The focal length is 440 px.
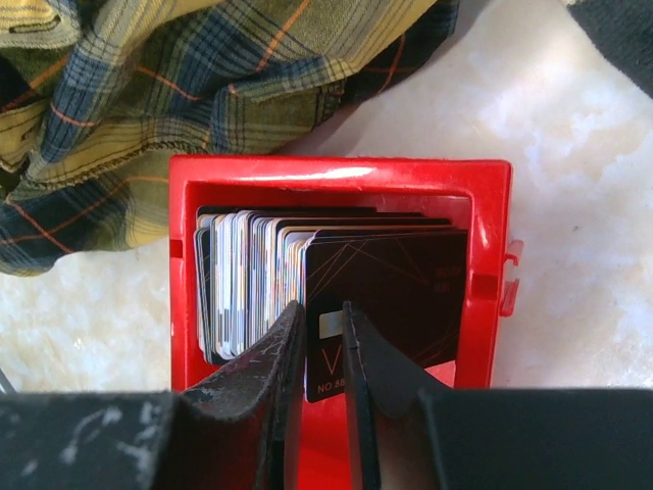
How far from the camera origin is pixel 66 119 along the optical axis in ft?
0.500

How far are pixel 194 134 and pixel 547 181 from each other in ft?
0.531

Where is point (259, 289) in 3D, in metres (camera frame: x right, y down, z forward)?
(-0.023, 0.016, 0.156)

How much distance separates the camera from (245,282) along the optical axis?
0.520 feet

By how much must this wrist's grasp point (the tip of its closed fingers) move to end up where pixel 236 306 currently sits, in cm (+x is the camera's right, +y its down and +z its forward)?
(-3.3, 0.1, 1.3)

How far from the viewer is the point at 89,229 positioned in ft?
0.809

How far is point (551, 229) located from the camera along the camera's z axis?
0.595ft

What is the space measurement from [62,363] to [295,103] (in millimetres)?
276

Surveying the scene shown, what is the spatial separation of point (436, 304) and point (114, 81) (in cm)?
13.0

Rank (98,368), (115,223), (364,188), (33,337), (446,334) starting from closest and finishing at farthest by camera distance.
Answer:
(364,188) → (446,334) → (115,223) → (98,368) → (33,337)

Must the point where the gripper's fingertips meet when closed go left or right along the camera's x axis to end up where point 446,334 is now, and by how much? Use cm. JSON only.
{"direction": "right", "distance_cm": 4.5}

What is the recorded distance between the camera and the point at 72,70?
0.424 feet

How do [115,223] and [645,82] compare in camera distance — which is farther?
[115,223]

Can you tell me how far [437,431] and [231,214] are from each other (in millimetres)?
136

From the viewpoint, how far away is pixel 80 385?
0.325 meters

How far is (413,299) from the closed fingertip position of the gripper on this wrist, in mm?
32

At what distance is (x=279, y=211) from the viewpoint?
0.161 metres

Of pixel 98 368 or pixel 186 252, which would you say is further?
pixel 98 368

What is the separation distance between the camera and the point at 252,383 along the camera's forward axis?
3.17 inches

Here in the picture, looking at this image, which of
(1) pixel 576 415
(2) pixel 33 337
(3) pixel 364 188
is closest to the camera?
(1) pixel 576 415

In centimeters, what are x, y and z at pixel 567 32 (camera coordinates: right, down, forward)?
(9.6, -8.5, 17.2)

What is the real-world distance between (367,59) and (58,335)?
0.999 feet

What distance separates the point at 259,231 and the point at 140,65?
3.22 inches

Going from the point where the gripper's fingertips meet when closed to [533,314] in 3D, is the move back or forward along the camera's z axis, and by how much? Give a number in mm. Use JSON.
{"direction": "forward", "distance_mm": 39}

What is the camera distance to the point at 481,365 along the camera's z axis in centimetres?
13.9

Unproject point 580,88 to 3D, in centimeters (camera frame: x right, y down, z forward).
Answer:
(10.1, -6.3, 17.2)
